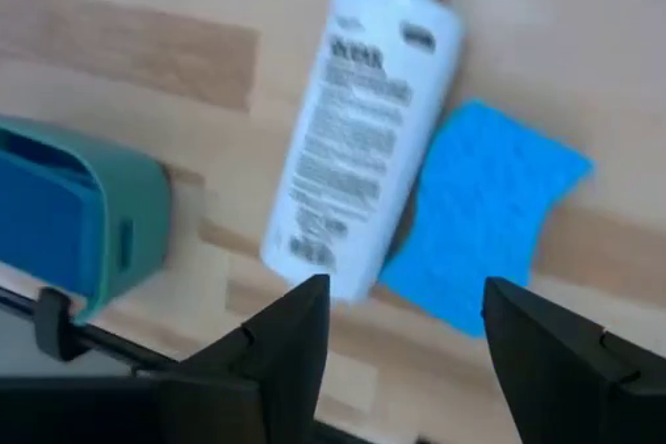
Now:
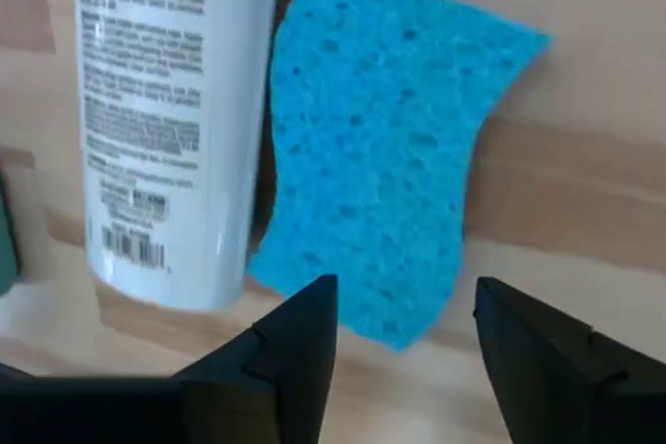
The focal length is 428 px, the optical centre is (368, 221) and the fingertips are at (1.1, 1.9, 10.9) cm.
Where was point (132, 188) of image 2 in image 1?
[324, 215]
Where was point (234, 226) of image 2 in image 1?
[382, 248]
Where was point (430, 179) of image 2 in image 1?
[519, 235]
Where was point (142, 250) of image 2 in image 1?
[320, 256]
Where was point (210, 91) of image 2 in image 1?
[393, 165]
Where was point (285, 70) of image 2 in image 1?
[435, 159]
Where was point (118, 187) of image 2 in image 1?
[314, 213]
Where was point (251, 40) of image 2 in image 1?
[420, 140]
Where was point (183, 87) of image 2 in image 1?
[376, 159]
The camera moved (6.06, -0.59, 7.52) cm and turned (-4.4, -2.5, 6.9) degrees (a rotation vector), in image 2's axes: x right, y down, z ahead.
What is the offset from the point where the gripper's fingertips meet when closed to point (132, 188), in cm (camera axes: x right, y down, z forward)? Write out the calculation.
In image 1: (324, 215)
Lens distortion: small
With the camera's turn undone = (324, 215) rotated by (4.4, 2.5, -6.9) degrees = (340, 186)
Disparity in x = 340 - 132 = 208 px
Pixels from centre = 340 - 368 = -28 px
Depth = (focal length * move right - pixels from centre * move ahead) / disparity = (428 * 6.06 - (-28) * 7.52) / 208 = (2593.68 - (-210.56)) / 208 = 2804.24 / 208 = 13.5 cm
Right of the camera = (x - centre x) * depth / focal length = (132 - 368) * 13.5 / 428 = -7.4 cm
Down from the camera = (y - centre y) * depth / focal length = (188 - 221) * 13.5 / 428 = -1.0 cm
From the fingertips = (right, down, depth) - fingertips = (-7.4, -1.0, 13.5) - (1.1, 1.9, 10.9) = (-8.5, -2.9, 2.6) cm
Is that point where the fingertips would close? no
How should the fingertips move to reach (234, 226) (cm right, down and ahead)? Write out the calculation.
In image 1: (382, 248)
Lens distortion: small
With the camera's turn undone = (382, 248) rotated by (4.4, 2.5, -6.9) degrees = (402, 212)
Disparity in x = 402 - 234 = 168 px
Pixels from centre = 402 - 368 = 34 px
Depth = (focal length * move right - pixels from centre * move ahead) / disparity = (428 * 6.06 - 34 * 7.52) / 168 = (2593.68 - 255.68) / 168 = 2338 / 168 = 13.9 cm
Right of the camera = (x - centre x) * depth / focal length = (234 - 368) * 13.9 / 428 = -4.4 cm
Down from the camera = (y - centre y) * depth / focal length = (226 - 221) * 13.9 / 428 = 0.2 cm
From the fingertips = (right, down, depth) - fingertips = (-4.4, 0.2, 13.9) - (1.1, 1.9, 10.9) = (-5.5, -1.7, 3.0) cm
Is that point where the fingertips would close? no
